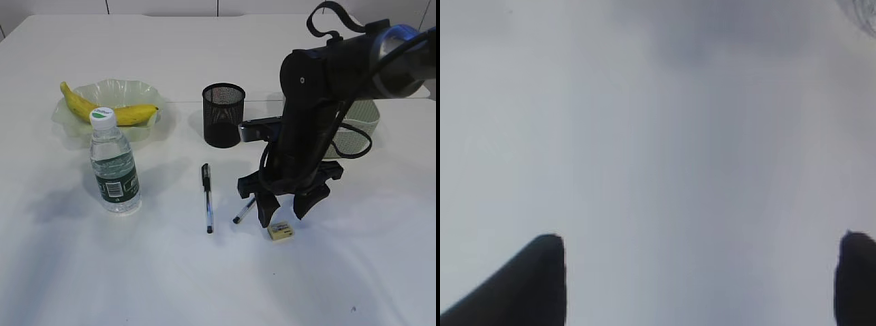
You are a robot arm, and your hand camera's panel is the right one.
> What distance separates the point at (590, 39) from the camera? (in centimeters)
~25.7 cm
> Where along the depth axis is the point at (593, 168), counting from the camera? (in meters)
~0.267 m
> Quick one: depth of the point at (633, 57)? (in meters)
~0.262 m
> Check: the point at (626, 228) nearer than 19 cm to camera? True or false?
False
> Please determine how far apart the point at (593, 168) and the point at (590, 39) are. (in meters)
~0.061 m
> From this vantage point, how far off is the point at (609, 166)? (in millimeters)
~269 mm
